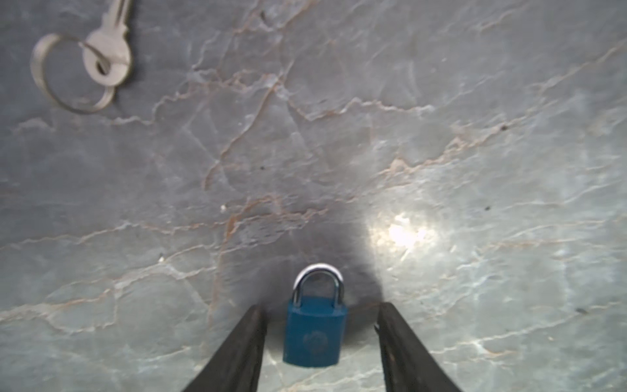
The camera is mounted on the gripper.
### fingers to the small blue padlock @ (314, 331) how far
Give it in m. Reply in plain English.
The small blue padlock @ (314, 331) lies roughly 0.006 meters from the fingertips.

